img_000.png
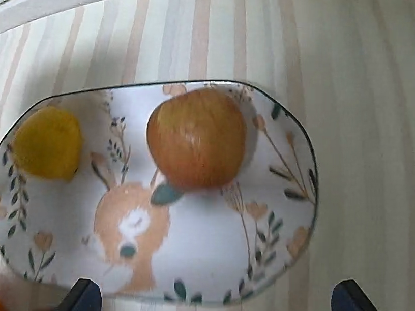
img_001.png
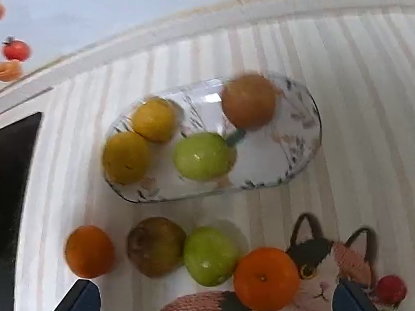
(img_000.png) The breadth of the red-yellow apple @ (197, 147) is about 6.1 cm.
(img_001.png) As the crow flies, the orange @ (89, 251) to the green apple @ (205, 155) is 17.0 cm.
